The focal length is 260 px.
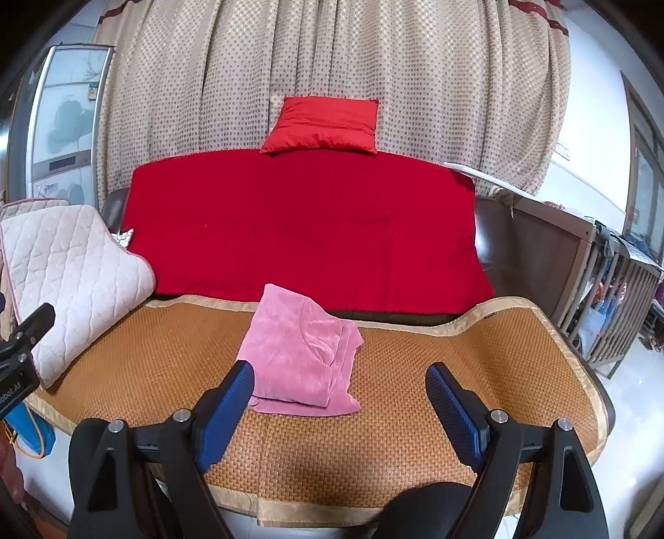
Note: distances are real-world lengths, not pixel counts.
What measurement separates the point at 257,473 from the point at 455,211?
0.858 metres

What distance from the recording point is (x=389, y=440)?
1.153 ft

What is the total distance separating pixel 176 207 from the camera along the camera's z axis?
2.448 feet

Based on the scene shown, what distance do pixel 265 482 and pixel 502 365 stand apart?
1.755 feet

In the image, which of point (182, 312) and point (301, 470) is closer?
point (301, 470)

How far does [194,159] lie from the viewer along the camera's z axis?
0.767 metres

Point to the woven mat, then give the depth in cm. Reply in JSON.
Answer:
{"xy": [374, 440], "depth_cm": 35.2}

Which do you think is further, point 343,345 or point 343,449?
point 343,345

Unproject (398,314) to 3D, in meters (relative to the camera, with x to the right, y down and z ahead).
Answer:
(0.170, 0.067, 0.686)

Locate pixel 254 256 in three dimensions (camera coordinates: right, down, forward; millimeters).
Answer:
(-243, -101, 729)

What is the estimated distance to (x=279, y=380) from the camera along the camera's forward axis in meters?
0.354

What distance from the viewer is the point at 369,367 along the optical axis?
50.4 cm

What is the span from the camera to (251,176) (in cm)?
75.4

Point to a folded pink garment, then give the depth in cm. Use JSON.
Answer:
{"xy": [299, 353], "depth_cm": 40.8}

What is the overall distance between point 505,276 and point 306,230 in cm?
69.4

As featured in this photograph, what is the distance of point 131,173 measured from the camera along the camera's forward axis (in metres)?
0.870

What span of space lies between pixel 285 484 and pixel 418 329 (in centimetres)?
51.6

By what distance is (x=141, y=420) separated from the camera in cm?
31.0

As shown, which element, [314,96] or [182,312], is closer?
[182,312]
